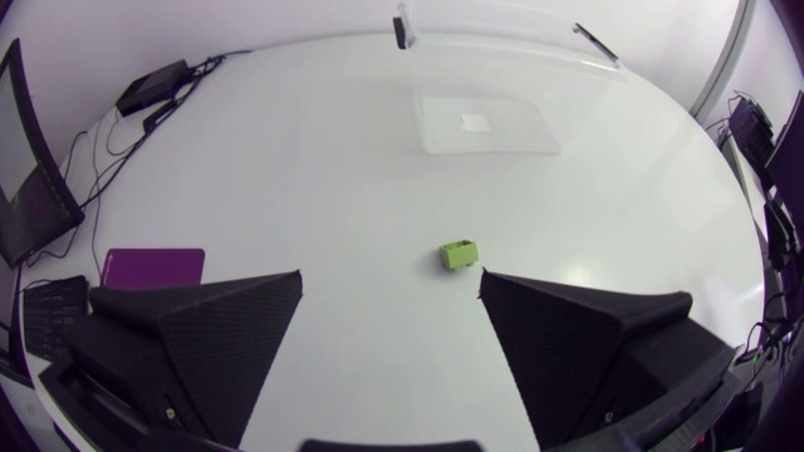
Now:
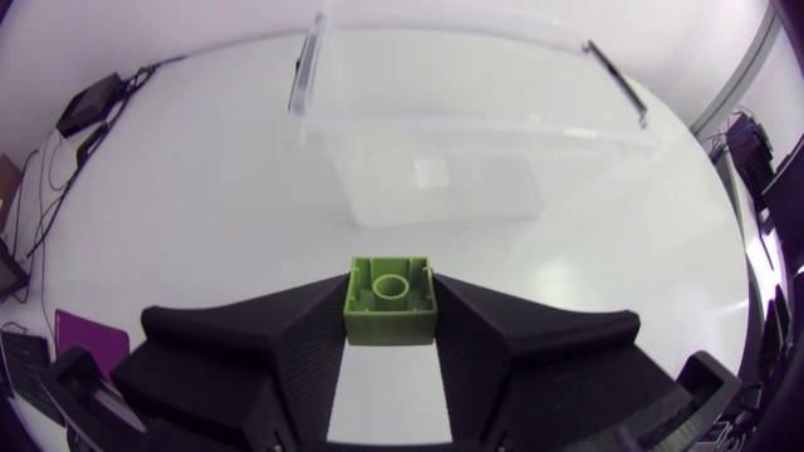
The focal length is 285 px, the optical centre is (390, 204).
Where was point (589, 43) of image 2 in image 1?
[577, 25]
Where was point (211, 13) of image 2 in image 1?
[281, 13]
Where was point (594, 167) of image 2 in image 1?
[588, 99]
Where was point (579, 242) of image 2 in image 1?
[592, 176]
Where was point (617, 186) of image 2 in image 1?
[619, 144]
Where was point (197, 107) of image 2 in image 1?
[276, 83]
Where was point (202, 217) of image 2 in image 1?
[293, 152]
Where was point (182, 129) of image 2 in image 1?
[264, 97]
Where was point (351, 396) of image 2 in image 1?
[428, 274]
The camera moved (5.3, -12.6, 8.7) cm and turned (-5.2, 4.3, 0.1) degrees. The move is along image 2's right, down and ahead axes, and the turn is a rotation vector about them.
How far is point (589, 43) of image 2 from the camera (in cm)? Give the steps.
In image 1: (577, 25)
Lens distortion: too large to triangulate
Depth ≈ 21.2 cm
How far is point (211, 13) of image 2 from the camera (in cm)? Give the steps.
In image 1: (281, 13)
Lens distortion: too large to triangulate
Depth ≈ 38.9 cm
